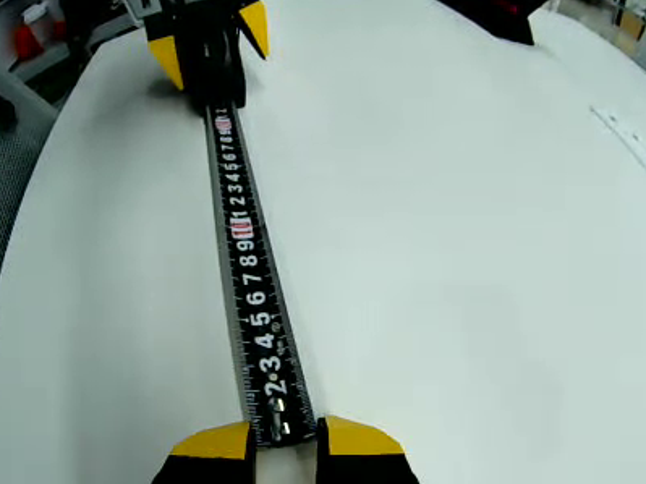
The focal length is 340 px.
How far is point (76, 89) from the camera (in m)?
0.339
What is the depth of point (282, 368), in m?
0.127
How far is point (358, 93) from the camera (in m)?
0.256
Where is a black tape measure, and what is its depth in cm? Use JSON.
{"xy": [280, 415], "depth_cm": 11.5}
